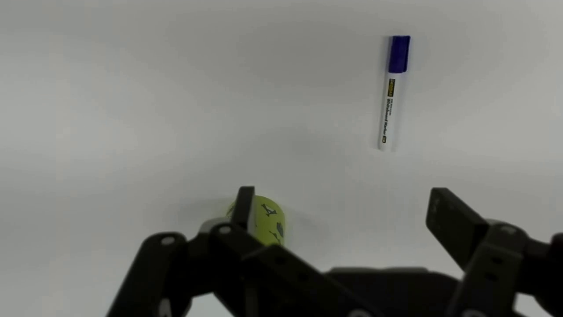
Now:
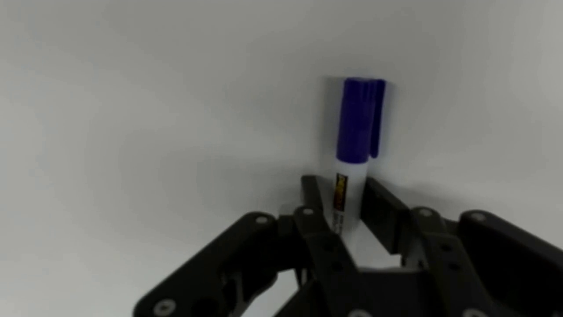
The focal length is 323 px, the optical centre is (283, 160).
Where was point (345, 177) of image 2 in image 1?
[394, 79]
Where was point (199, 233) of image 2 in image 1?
[319, 118]
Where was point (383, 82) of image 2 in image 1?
[409, 36]
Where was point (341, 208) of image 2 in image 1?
[391, 96]
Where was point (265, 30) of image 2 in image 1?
[358, 16]
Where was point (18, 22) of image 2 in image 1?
[247, 19]
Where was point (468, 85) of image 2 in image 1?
[445, 36]
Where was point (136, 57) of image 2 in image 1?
[299, 31]
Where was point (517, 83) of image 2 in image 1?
[465, 33]
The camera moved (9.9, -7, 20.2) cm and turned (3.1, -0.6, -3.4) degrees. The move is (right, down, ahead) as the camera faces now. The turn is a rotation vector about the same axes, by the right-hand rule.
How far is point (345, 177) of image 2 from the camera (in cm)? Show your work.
Same point in image 1: (394, 79)
Lens distortion: small
Without the rotation = (394, 79) rotated by (-3.1, 0.6, 3.4) degrees = (401, 104)
Disparity in y = 104 - 177 = -73 px
Pixels from centre = 104 - 160 = -56 px
Depth = (focal length * move down - pixels from centre * move ahead) / disparity = (323 * (-7) - (-56) * 20.2) / (-73) = (-2261 - (-1131.2)) / (-73) = -1129.8 / (-73) = 15.5 cm
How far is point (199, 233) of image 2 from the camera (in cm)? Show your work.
Same point in image 1: (319, 118)
Lens distortion: small
Without the rotation = (319, 118) rotated by (-3.1, 0.6, 3.4) degrees = (324, 138)
Disparity in x = 324 - 199 = 125 px
Pixels from centre = 324 - 283 = 41 px
Depth = (focal length * move right - pixels from centre * move ahead) / disparity = (323 * 9.9 - 41 * 20.2) / 125 = (3197.7 - 828.2) / 125 = 2369.5 / 125 = 19.0 cm
